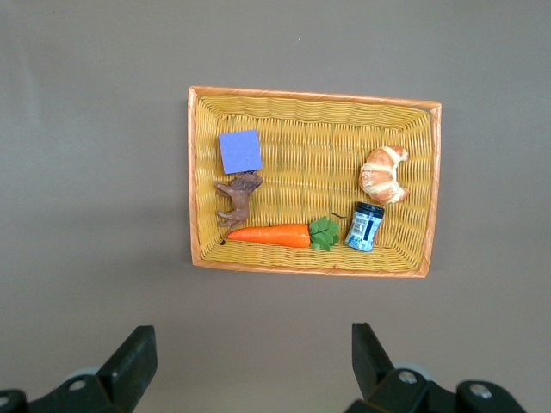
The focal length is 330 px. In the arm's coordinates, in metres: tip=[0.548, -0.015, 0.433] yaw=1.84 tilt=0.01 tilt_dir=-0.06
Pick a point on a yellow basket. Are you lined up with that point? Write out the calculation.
Yellow basket: at (310, 97)
Spot straight below the gripper: (270, 210)
Error right in the picture ≈ 0.064 m
Error up in the picture ≈ 0.178 m
Picture right, in the arm's axes = (cos(yaw), sin(yaw)) = (cos(1.84), sin(1.84)) = (-0.266, 0.964)
Picture up, in the arm's axes = (-sin(yaw), cos(yaw)) = (-0.964, -0.266)
Move = error right × picture right + error up × picture up = 0.064 × (-0.266, 0.964) + 0.178 × (-0.964, -0.266) = (-0.189, 0.014) m
New position = tip + move = (0.548, -0.015) + (-0.189, 0.014) = (0.359, -0.001) m
Length of the move = √((-0.189)² + 0.014²) = 0.190 m
Lined up (within 0.02 m)? 0.190 ≥ 0.02, so no
